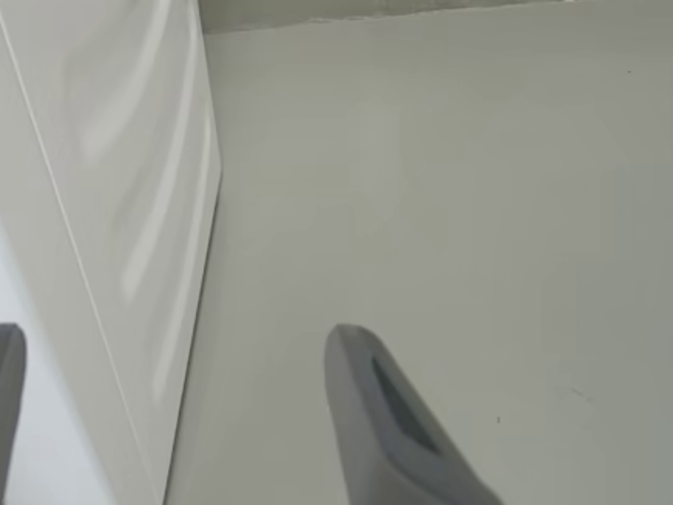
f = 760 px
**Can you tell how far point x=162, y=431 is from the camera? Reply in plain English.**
The camera is 17.9 inches from point x=162, y=431.

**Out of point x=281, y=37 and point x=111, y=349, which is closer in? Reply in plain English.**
That's point x=111, y=349.

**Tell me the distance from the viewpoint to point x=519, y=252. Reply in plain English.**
24.5 inches or so.

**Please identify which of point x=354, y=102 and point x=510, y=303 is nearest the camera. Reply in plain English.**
point x=510, y=303

